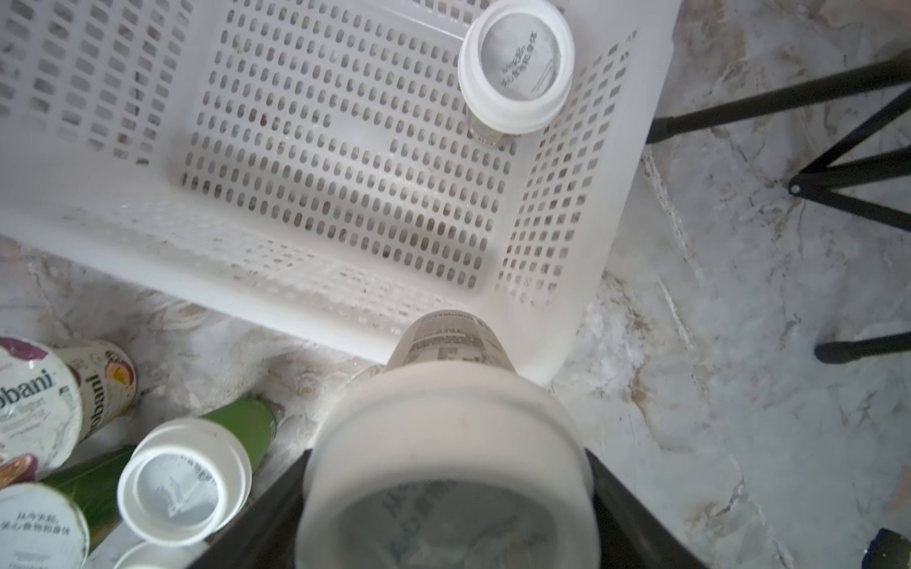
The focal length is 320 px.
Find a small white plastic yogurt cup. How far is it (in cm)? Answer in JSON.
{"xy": [517, 56], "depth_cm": 18.8}
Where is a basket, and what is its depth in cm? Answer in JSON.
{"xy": [242, 155], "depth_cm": 26.3}
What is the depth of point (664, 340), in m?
0.289
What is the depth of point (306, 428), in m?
0.277
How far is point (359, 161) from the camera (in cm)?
26.2
